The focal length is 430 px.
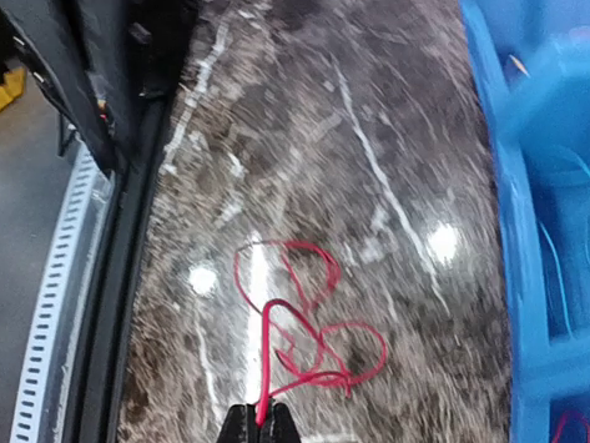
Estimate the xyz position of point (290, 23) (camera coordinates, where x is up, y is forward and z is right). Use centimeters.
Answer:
(23.2, 46.6, -0.3)

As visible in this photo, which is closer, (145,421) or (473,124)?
(145,421)

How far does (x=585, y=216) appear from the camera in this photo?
0.256m

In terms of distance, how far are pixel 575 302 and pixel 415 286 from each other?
11.0cm

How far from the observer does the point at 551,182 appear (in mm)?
265

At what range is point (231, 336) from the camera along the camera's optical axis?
29.9 cm

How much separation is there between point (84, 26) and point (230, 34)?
1.360 feet

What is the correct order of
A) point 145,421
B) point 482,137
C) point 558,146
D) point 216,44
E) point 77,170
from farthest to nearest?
point 216,44
point 77,170
point 482,137
point 145,421
point 558,146

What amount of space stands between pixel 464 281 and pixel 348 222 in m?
0.096

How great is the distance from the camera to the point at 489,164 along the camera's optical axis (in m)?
0.304

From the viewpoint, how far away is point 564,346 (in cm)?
16.0

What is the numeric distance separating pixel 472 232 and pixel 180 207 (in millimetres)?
245

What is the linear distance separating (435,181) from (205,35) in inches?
14.36

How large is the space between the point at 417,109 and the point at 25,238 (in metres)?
0.432

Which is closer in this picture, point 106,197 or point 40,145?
point 106,197

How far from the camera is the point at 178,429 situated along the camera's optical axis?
0.891 ft

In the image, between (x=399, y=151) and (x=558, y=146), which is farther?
(x=399, y=151)

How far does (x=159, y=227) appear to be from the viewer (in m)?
0.368

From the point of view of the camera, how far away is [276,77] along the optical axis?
1.384ft

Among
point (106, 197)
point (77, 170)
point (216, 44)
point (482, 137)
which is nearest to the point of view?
point (482, 137)

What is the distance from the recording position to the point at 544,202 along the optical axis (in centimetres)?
27.1

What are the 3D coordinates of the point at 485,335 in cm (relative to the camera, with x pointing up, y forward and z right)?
(-7.2, 24.7, 12.1)

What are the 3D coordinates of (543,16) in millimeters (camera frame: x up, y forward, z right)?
(175, 304, 223)
